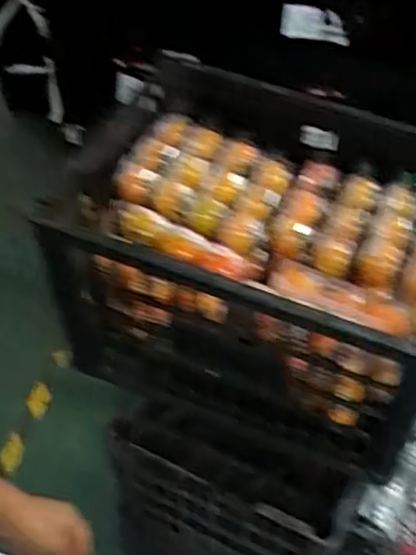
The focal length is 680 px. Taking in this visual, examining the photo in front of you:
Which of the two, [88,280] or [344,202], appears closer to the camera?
[88,280]

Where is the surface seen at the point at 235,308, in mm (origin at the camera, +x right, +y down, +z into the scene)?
(31, 35, 740)

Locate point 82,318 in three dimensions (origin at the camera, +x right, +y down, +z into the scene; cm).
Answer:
(-16.0, 5.6, 90.5)

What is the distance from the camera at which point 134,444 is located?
909 mm

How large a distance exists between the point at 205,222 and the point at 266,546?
454 mm

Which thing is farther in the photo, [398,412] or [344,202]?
[344,202]

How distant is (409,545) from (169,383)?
569 mm

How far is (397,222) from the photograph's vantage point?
0.870 metres

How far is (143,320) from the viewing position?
85.2 cm

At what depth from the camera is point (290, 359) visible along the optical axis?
77.0 cm

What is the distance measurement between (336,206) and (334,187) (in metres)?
0.033

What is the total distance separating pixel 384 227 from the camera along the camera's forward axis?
0.868 metres

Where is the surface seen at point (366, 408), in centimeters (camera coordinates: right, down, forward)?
(18.5, 15.3, 77.1)

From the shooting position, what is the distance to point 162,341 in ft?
2.854

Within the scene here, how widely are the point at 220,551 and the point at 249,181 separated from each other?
556 millimetres

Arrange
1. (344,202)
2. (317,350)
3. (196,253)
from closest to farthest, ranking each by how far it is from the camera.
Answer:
1. (317,350)
2. (196,253)
3. (344,202)

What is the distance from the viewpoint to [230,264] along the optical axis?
817 mm

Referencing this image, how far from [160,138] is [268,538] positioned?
0.571m

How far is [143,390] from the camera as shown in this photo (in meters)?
0.956

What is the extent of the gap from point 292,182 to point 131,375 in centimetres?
34.2

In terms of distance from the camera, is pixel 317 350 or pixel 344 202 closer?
pixel 317 350

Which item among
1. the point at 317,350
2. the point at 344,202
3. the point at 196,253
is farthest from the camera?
the point at 344,202

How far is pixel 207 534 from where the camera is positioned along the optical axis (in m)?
0.997
